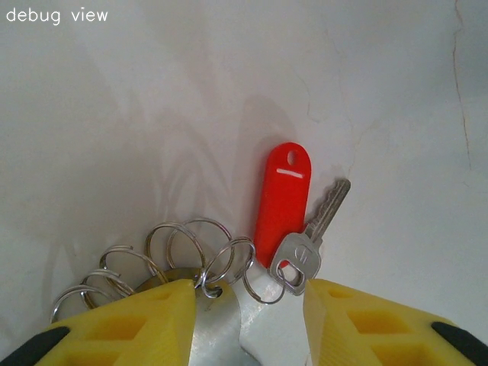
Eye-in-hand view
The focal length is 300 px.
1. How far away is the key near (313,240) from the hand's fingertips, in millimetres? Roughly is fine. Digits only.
40
